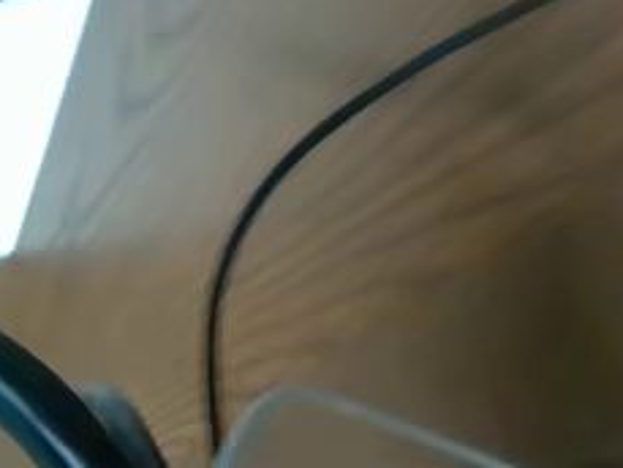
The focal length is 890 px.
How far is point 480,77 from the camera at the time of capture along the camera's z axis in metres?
0.33

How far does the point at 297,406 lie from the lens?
1.560 feet

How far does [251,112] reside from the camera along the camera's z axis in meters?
0.48

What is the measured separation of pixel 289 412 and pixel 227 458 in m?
0.10

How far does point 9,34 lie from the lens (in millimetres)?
683

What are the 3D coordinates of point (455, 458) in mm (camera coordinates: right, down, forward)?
(56, 91, 367)

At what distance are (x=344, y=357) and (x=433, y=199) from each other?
4.12 inches

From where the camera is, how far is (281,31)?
440 mm

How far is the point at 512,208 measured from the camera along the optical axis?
0.32 m

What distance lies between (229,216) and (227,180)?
2.1 cm

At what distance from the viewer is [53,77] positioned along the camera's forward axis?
75.9 centimetres

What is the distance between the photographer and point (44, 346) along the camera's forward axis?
0.99m

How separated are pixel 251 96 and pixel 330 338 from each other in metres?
0.14

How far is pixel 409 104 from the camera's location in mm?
365

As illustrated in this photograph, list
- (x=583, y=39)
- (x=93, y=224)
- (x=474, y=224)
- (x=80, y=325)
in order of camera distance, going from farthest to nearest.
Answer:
1. (x=80, y=325)
2. (x=93, y=224)
3. (x=474, y=224)
4. (x=583, y=39)

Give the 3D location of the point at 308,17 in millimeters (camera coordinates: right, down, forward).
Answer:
(-3, -98, 417)

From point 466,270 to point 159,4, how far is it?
31.2 cm

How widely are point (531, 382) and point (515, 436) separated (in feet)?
0.08

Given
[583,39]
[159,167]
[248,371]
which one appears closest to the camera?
[583,39]

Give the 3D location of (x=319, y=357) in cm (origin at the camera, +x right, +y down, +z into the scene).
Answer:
(0.3, 6.2, 44.9)

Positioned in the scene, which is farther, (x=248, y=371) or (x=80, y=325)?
(x=80, y=325)

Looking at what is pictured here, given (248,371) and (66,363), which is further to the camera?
(66,363)

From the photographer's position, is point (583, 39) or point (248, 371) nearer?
point (583, 39)
